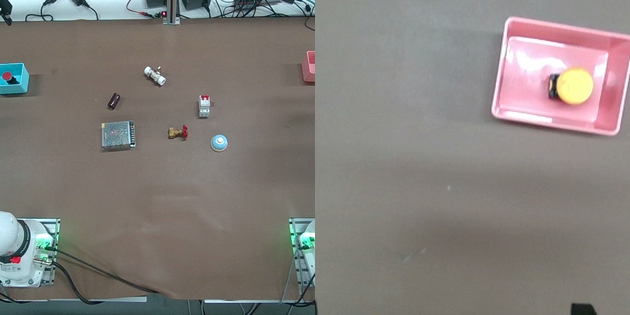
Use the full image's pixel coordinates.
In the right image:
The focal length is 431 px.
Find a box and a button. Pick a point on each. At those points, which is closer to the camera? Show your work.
Box: at (516, 79), depth ~ 54.0 cm
Button: at (572, 86), depth ~ 45.2 cm
Depths: 45.2 < 54.0
Closer: button
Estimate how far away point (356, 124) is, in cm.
55.1
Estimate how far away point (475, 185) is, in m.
0.56
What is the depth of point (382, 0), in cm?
52.9
